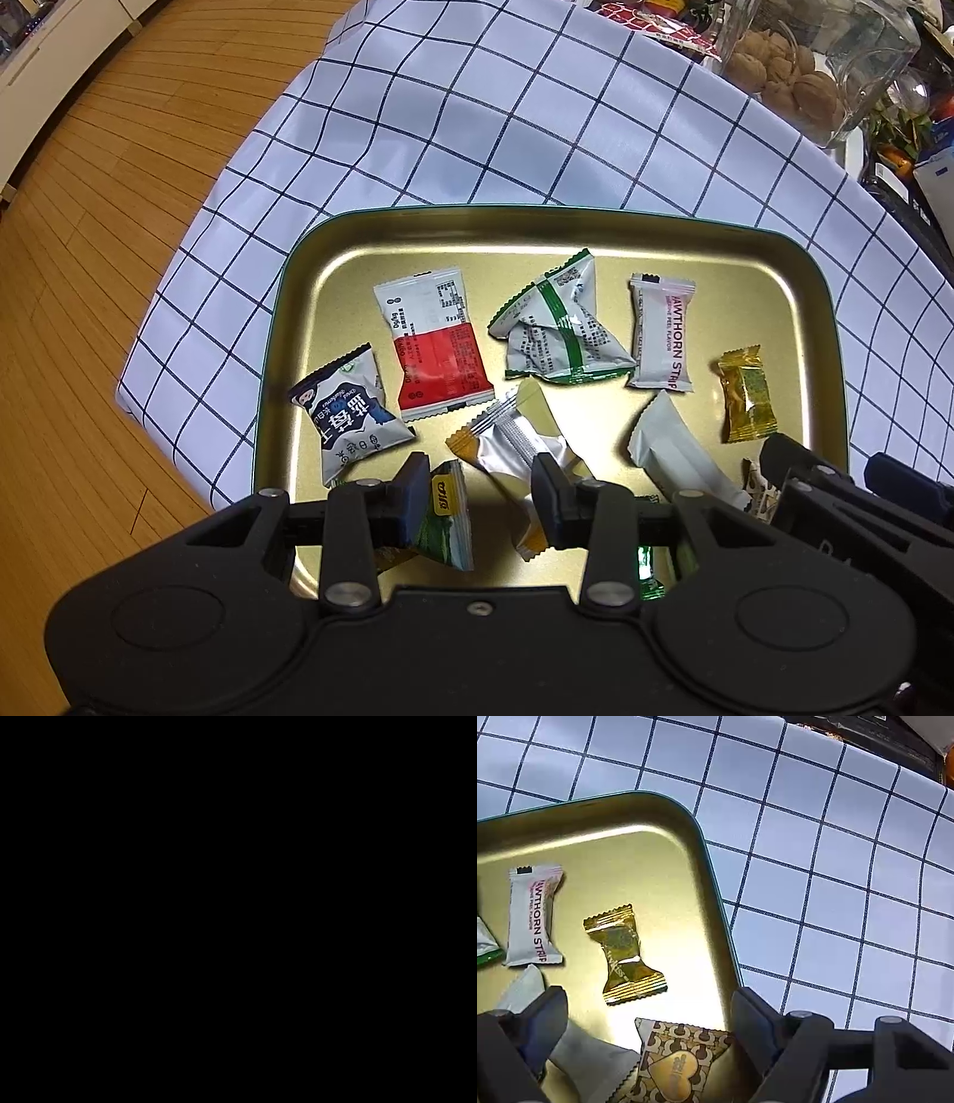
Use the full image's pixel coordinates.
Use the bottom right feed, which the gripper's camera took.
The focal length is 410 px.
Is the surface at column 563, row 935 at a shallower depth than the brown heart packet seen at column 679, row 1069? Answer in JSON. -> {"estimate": false}
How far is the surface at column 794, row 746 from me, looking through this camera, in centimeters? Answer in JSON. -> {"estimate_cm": 24.4}
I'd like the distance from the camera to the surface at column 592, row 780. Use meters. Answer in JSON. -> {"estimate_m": 0.251}
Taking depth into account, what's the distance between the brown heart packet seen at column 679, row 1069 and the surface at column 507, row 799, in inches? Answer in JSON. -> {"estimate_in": 8.0}
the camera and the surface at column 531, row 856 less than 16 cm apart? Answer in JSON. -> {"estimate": false}
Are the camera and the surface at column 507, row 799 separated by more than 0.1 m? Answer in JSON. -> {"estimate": true}
